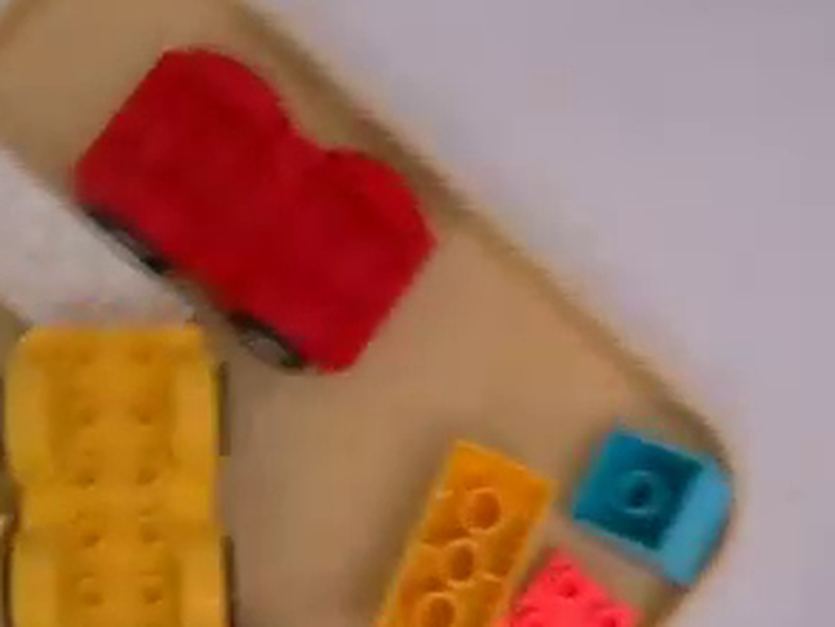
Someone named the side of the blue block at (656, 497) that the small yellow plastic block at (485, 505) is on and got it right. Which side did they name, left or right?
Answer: left
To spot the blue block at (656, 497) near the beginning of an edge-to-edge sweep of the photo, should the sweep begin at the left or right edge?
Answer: right
